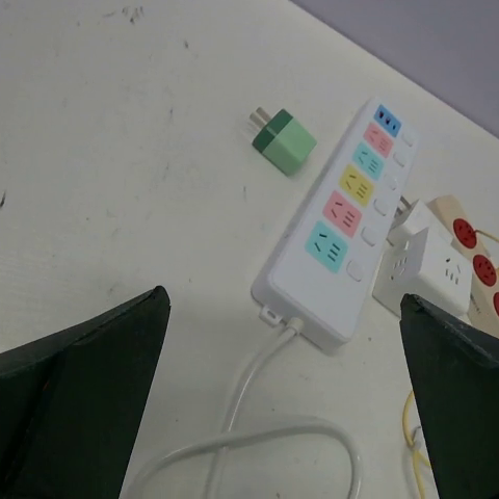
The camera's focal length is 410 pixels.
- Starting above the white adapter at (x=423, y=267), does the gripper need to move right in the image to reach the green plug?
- No
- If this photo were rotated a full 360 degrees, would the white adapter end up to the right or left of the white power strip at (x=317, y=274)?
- Right
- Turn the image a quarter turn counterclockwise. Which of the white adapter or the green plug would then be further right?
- The white adapter
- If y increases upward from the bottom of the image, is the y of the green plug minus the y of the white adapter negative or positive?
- Positive
